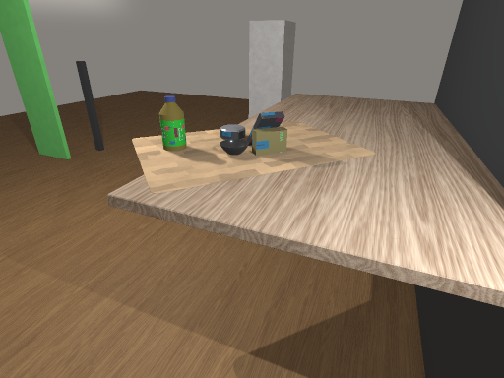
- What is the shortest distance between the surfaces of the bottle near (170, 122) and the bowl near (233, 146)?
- 0.11 m
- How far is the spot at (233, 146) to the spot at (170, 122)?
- 0.19 m
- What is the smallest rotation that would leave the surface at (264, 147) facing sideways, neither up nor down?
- 0 degrees
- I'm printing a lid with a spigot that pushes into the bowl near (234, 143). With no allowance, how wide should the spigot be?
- 0.08 m
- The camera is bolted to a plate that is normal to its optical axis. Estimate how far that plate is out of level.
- 64 degrees
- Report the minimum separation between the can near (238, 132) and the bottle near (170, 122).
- 0.13 m
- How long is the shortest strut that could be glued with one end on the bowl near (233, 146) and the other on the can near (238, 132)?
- 0.07 m
